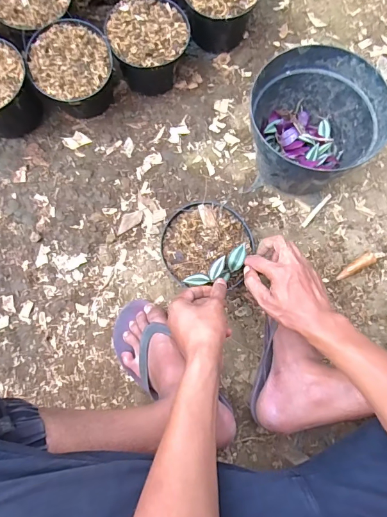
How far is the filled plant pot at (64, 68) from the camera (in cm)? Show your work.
Edge pixels: (76, 18), (77, 118)
Real size ≈ 18.6 cm
Size in pixels = √((77 - 76)² + (118 - 18)²) = 100 px
Focal length ≈ 360 px
Distance = focal length × real size / size in pixels = 360 × 18.6 / 100 = 67.0 cm
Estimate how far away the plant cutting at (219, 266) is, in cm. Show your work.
Edge pixels: (185, 284), (246, 247)
Real size ≈ 11.0 cm
Size in pixels = √((246 - 185)² + (284 - 247)²) = 71 px
Distance = focal length × real size / size in pixels = 360 × 11.0 / 71 = 55.8 cm
